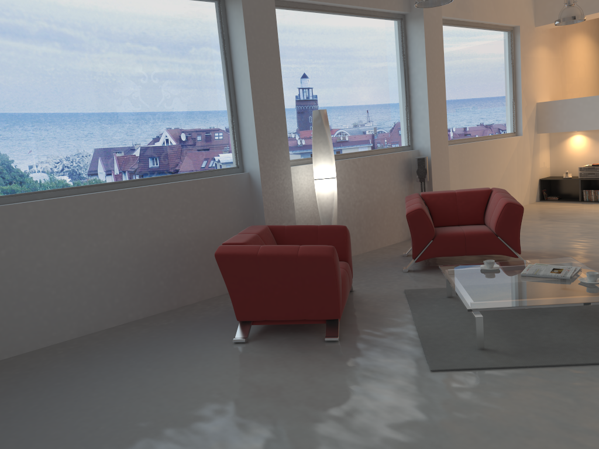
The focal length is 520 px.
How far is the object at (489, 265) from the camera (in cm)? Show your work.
Endpoints: (480, 266), (499, 267)
Real size ≈ 15.8 cm
Size in the image = sqrt((499 - 480)^2 + (267 - 266)^2) = 19 px
Depth = focal length * real size / size in the image = 520 * 15.8 / 19 = 432.4 cm
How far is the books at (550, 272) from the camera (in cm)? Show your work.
Endpoints: (524, 268), (577, 273)
Real size ≈ 40.9 cm
Size in the image = sqrt((577 - 524)^2 + (273 - 268)^2) = 53 px
Depth = focal length * real size / size in the image = 520 * 40.9 / 53 = 401.3 cm
